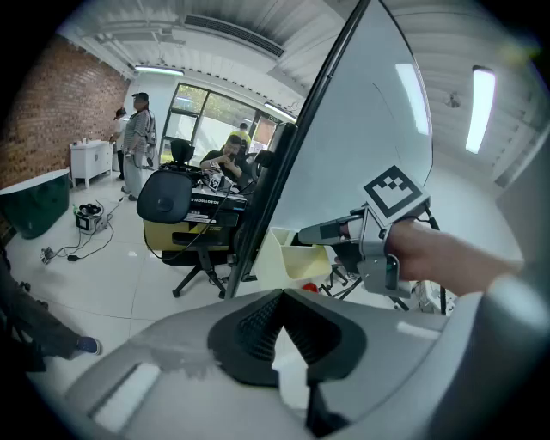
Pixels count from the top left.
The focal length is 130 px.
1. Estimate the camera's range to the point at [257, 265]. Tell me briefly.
Estimated at 252 mm.
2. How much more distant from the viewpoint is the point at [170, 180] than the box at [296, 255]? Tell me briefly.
Around 249 mm deeper.
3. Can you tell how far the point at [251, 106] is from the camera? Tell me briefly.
Close to 2701 mm.
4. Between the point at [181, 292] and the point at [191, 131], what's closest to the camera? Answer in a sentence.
The point at [181, 292] is closer.
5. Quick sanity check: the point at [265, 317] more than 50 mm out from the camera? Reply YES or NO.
YES
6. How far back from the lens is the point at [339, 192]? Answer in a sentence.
It's roughly 267 mm from the lens.
